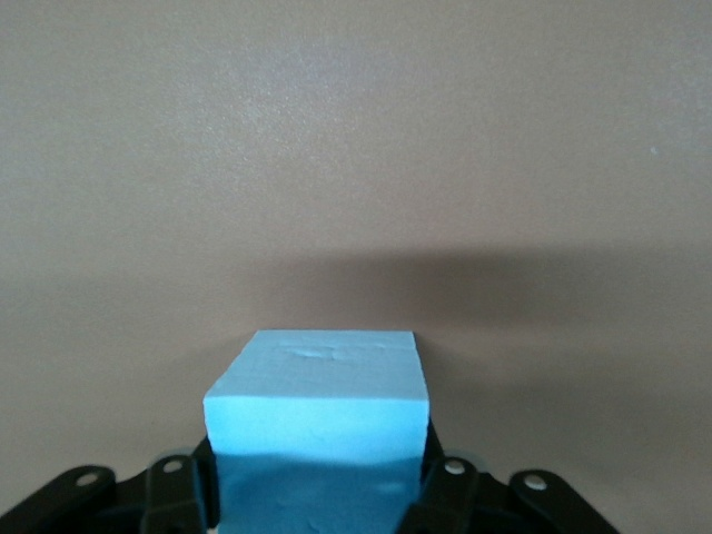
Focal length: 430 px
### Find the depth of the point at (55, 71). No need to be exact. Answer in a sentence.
Seen from the camera, the point at (55, 71) lies at a depth of 16 centimetres.

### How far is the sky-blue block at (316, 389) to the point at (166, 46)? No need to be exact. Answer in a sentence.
The sky-blue block at (316, 389) and the point at (166, 46) are 14 centimetres apart.

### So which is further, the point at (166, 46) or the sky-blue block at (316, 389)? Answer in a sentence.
Between the point at (166, 46) and the sky-blue block at (316, 389), the object deeper in the scene is the point at (166, 46).

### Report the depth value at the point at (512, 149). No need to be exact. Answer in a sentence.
In camera coordinates, the point at (512, 149) has a depth of 16 centimetres.

